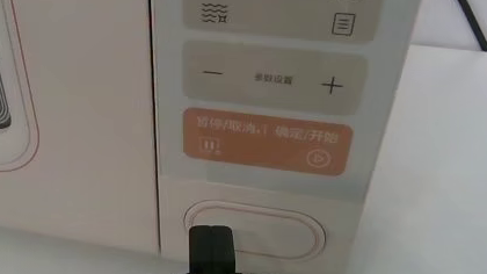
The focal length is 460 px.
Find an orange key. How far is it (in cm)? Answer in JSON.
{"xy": [268, 141], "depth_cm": 16.3}
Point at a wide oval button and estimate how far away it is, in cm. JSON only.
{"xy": [275, 235], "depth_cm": 18.7}
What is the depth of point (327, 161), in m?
0.163
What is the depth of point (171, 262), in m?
0.225
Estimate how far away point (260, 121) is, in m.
0.160
